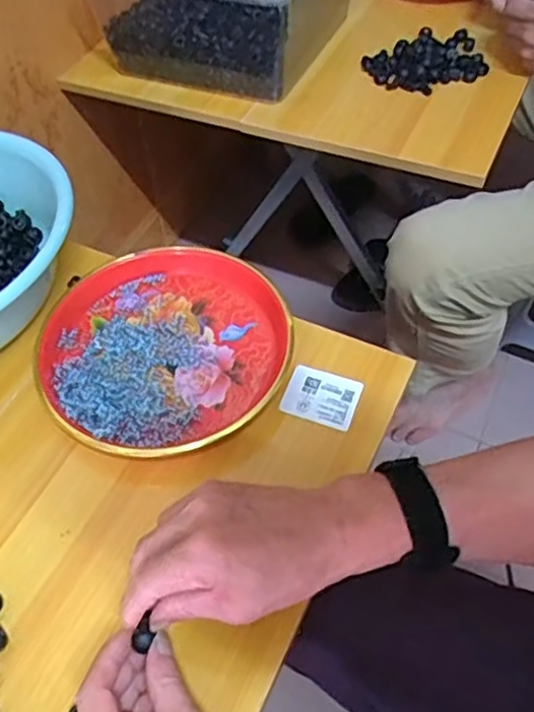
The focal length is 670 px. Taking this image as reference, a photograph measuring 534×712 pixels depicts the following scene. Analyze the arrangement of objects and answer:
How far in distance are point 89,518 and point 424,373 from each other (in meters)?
0.539

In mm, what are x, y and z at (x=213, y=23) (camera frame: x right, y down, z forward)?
(-66, -412, 795)

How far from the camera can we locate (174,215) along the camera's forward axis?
126.1 cm

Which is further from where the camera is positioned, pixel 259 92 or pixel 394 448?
pixel 394 448

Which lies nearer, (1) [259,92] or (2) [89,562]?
(2) [89,562]

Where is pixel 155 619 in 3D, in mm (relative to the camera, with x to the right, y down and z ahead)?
(-67, 156, 408)

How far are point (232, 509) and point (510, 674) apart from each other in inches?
8.89

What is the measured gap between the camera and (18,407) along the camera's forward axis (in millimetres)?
551

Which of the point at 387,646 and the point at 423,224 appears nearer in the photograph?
the point at 387,646

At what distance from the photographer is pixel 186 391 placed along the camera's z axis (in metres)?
0.561

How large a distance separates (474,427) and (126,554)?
69.6 centimetres

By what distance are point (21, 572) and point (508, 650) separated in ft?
1.099

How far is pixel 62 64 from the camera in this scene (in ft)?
2.707

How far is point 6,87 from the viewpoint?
76.0cm

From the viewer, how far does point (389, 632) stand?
47.4cm

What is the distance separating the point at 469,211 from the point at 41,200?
44.0 centimetres

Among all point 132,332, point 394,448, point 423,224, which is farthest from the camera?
point 394,448

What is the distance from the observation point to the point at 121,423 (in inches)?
21.00

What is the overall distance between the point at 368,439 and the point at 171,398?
0.163 m

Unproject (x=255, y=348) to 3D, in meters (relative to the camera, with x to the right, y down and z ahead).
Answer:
(-0.011, -0.007, 0.587)

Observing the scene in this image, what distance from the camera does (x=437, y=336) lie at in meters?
0.775

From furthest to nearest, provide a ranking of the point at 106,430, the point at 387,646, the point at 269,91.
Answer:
1. the point at 269,91
2. the point at 106,430
3. the point at 387,646

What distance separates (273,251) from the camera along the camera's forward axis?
4.289 feet
